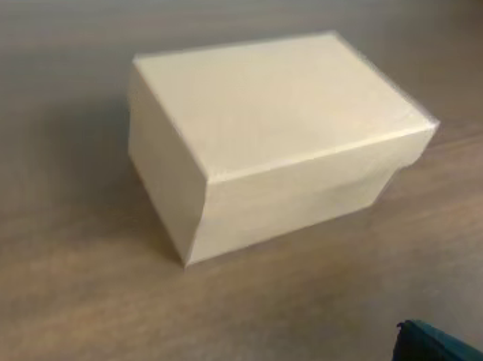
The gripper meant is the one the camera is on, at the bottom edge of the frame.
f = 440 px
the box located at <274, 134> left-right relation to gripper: right
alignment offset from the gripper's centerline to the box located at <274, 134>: right 6.2 cm; down 2.6 cm
